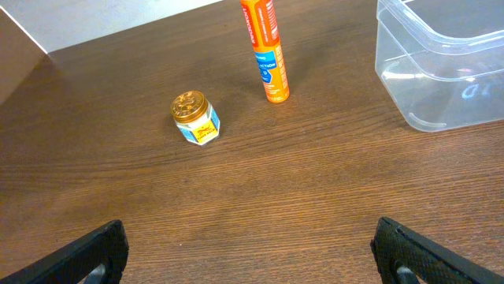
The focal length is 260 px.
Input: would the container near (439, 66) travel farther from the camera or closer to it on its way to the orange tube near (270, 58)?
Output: farther
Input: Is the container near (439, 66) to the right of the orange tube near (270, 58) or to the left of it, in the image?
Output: right
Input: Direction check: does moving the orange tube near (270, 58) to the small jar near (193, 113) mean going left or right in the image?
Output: left
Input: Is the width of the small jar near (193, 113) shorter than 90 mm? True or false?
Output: true
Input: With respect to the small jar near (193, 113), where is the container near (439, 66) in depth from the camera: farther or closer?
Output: closer
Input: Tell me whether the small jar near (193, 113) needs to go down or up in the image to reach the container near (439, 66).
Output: up
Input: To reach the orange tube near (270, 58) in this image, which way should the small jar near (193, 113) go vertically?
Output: up
